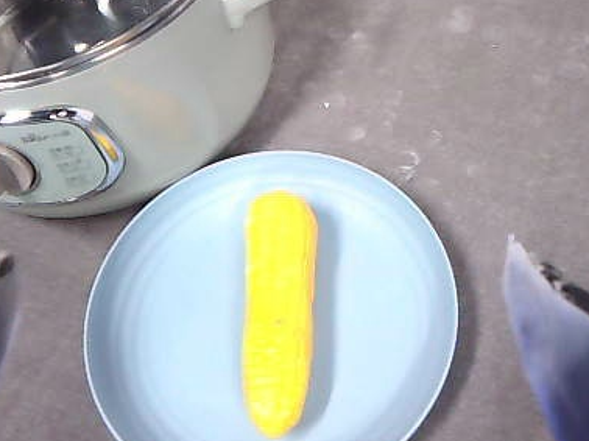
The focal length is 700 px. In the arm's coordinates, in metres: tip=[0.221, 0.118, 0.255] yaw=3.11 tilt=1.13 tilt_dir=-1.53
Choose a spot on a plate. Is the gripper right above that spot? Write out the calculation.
Plate: at (380, 312)
Spot straight below the gripper: below the image
Error right in the image ~ 0.031 m
Error up in the image ~ 0.117 m
Image right, in the arm's axes = (cos(yaw), sin(yaw)) = (cos(3.11), sin(3.11)) = (-1.000, 0.032)
Image up, in the arm's axes = (-sin(yaw), cos(yaw)) = (-0.032, -1.000)
Move = error right * image right + error up * image up = 0.031 * (-1.000, 0.032) + 0.117 * (-0.032, -1.000) = (-0.035, -0.116) m
Target = tip + move = (0.221, 0.118) + (-0.035, -0.116) = (0.186, 0.002) m
Length of the move = sqrt((-0.035)**2 + (-0.116)**2) = 0.121 m
Lined up (within 0.02 m)? 0.121 >= 0.02, so no
